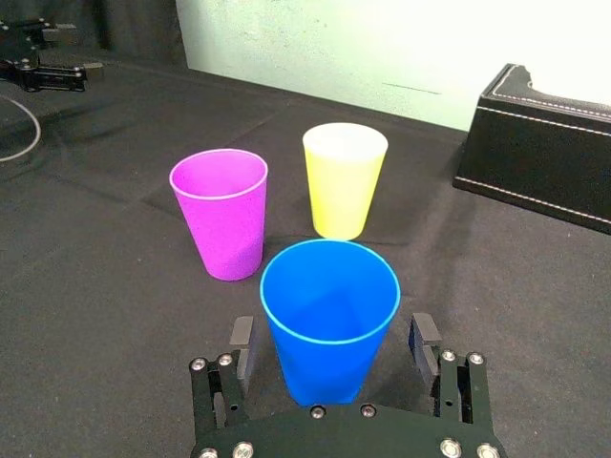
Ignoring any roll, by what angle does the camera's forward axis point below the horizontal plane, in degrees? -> 39°.
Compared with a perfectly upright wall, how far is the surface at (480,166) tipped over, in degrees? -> 1°.
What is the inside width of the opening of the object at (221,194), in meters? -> 0.06 meters.
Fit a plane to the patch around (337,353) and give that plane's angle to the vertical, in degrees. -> 7°.
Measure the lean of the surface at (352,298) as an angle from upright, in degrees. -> 4°.
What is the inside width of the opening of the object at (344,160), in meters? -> 0.06 meters.
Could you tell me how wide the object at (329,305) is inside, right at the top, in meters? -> 0.06 meters.
